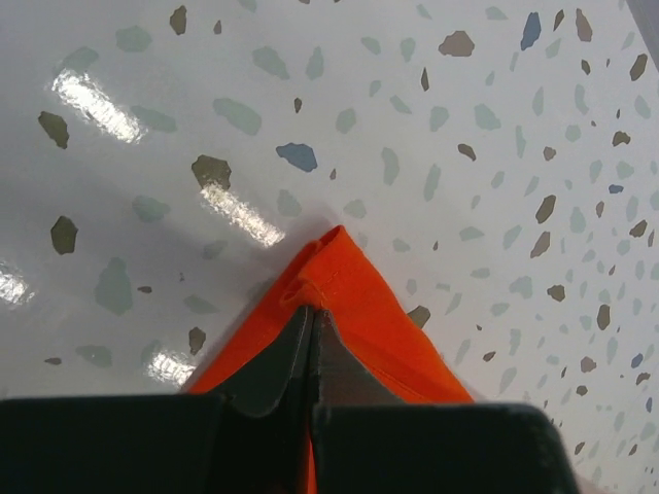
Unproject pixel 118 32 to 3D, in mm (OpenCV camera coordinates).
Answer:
(-78, -78, 143)

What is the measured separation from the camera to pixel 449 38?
0.20 metres

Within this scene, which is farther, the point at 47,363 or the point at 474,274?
the point at 474,274

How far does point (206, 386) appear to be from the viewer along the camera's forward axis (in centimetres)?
17.7

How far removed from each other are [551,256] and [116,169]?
25.2 cm

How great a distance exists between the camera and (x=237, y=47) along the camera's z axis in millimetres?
160

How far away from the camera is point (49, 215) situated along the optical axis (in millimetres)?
144

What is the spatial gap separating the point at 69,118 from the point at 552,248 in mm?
268

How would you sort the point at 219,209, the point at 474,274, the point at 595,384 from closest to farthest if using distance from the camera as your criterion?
the point at 219,209
the point at 474,274
the point at 595,384

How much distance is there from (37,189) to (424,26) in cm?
18.1

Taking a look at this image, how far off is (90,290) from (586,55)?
0.30 metres

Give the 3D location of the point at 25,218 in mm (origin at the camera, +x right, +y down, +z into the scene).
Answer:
(-110, -11, 141)

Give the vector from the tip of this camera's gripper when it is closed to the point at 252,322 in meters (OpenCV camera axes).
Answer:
(-0.029, 0.008, 0.031)

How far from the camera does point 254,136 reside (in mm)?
169

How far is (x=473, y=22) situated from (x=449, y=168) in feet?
0.25

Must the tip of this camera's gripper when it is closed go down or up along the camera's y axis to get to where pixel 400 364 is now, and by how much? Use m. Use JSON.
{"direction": "down", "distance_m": 0.034}

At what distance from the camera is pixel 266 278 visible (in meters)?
0.18

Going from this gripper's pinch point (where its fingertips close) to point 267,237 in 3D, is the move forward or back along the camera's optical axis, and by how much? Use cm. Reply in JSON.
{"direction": "forward", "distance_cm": 3.1}

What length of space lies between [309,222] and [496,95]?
5.05 inches

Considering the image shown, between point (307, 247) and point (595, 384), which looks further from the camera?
point (595, 384)

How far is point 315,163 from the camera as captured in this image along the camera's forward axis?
0.18 meters

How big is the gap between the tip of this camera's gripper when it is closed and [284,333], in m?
0.03

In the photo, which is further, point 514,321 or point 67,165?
point 514,321

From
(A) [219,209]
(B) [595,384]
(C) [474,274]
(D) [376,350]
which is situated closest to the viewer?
(A) [219,209]

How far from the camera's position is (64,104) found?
140 millimetres

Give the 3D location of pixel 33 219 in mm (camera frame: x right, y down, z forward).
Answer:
(-108, -11, 142)

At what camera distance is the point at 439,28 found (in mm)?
197
